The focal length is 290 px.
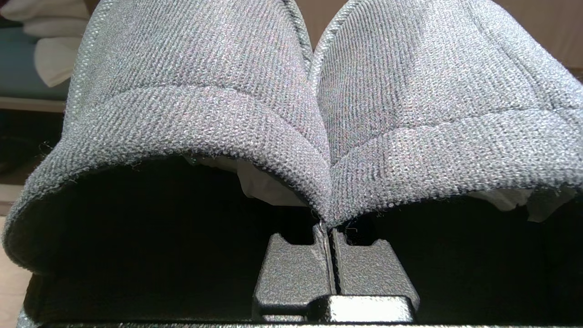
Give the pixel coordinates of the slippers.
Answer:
[314,114]

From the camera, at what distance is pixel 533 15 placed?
0.53 m

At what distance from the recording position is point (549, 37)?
550mm
